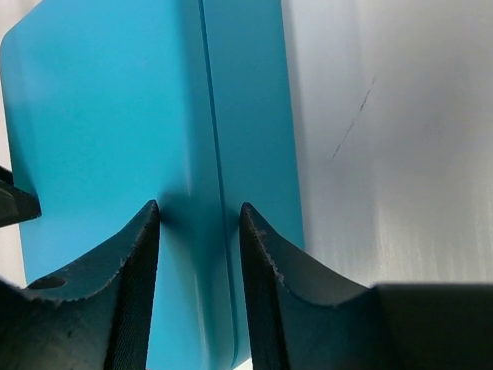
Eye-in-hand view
Is the teal box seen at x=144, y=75 to your left, gripper-wise? Return JSON.
Answer:
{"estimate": true}
what is distance of the teal box to the camera
Measure in centimeters. Return JSON.
Answer:
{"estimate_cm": 15.1}
